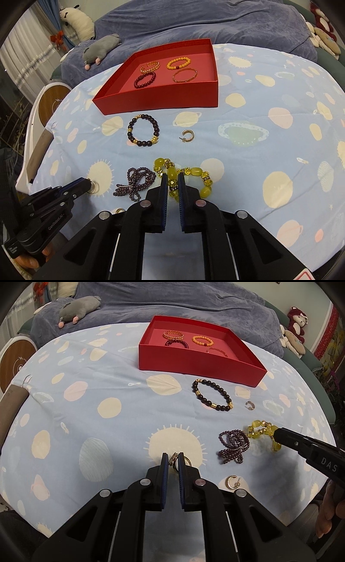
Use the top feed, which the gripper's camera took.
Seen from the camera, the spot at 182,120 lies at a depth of 19.8 cm.
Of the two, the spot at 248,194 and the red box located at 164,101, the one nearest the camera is the spot at 248,194.
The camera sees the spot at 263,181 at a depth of 12.4 cm.
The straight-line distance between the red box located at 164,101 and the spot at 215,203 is 16.2 cm.
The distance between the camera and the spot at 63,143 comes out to 27.1 cm.
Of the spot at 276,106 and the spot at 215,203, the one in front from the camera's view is the spot at 215,203.
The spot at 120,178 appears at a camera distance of 17.5 cm.
